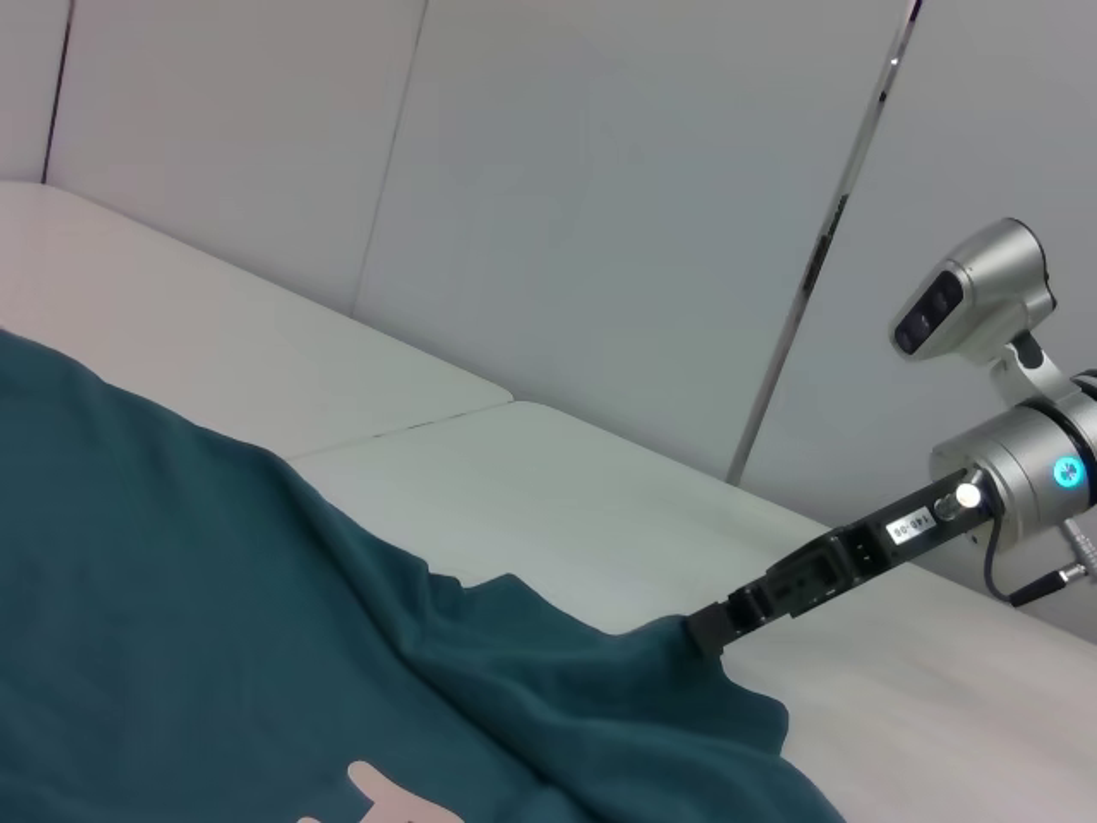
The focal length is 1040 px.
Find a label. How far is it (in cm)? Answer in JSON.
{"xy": [919, 522], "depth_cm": 44.4}
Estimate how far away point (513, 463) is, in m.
0.72
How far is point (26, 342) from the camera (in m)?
0.62
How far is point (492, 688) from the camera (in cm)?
42.0
